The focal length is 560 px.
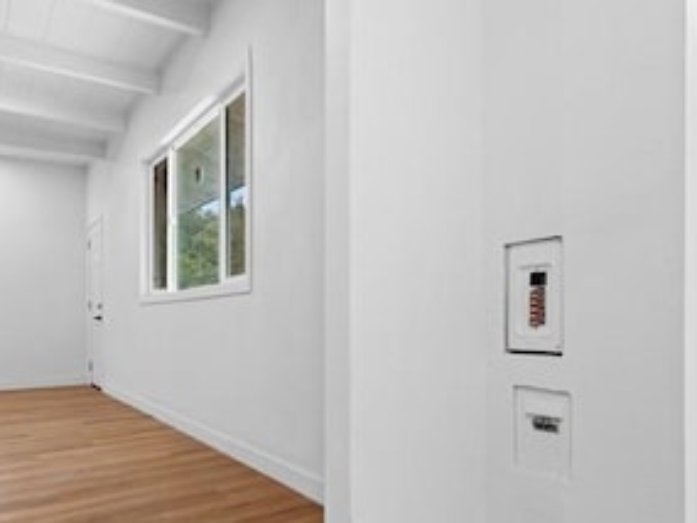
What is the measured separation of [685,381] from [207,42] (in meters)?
3.77

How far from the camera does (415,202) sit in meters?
1.64

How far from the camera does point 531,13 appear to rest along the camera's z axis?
165 cm

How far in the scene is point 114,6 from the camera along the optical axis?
12.2 feet

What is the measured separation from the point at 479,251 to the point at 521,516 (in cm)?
83

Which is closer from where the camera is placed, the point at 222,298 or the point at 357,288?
the point at 357,288

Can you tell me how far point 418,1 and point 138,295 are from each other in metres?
4.26

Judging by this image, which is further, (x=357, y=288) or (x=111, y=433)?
(x=111, y=433)

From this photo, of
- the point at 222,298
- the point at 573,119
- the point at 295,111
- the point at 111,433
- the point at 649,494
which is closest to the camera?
the point at 649,494

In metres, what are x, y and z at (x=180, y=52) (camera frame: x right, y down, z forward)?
(-1.13, -1.48, 4.66)

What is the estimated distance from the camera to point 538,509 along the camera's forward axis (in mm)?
1464

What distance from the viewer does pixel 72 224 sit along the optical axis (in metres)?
7.68

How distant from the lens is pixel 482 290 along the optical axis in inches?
67.8

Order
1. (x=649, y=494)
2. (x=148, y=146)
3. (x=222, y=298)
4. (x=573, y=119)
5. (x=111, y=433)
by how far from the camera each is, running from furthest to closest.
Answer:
(x=148, y=146)
(x=111, y=433)
(x=222, y=298)
(x=573, y=119)
(x=649, y=494)

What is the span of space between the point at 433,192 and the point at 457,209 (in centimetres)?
10

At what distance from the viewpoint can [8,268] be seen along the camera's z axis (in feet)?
24.3

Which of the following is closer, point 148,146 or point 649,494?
point 649,494

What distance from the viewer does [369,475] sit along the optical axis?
148 centimetres

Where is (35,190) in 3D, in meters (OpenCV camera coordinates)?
(-3.45, -0.73, 7.57)

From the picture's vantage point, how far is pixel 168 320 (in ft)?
15.3

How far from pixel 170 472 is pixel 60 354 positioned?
490cm

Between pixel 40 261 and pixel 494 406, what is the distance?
23.1 ft

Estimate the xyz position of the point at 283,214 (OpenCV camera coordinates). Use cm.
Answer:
(-27, -21, 290)
